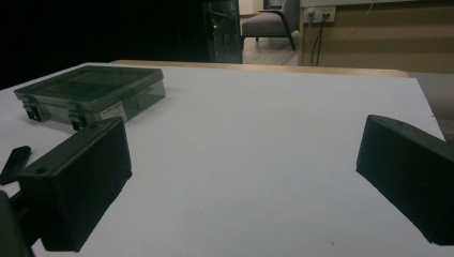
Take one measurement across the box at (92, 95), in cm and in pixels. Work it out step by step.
True size ≈ 20.8 cm
Edge pixels: (24, 108), (162, 82)
Size in the image = √((162 − 24)² + (108 − 82)²) = 140 px
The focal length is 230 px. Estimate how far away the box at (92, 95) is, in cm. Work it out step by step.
Distance = focal length × true size ÷ size in the image = 230 × 20.8 ÷ 140 = 34.2 cm
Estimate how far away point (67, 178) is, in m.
0.060
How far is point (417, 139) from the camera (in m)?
0.070
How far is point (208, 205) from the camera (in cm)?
18.6
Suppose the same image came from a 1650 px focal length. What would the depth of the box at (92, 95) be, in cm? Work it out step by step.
Distance = focal length × true size ÷ size in the image = 1650 × 20.8 ÷ 140 = 245.1 cm
